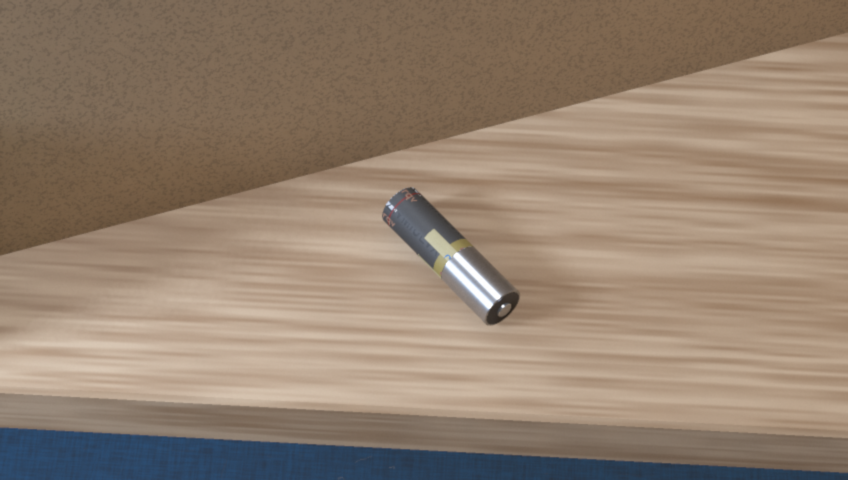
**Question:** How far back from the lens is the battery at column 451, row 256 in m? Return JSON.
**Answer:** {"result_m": 0.857}

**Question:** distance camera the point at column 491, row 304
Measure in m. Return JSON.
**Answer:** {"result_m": 0.845}

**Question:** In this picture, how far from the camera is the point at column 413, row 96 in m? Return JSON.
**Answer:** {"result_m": 0.884}

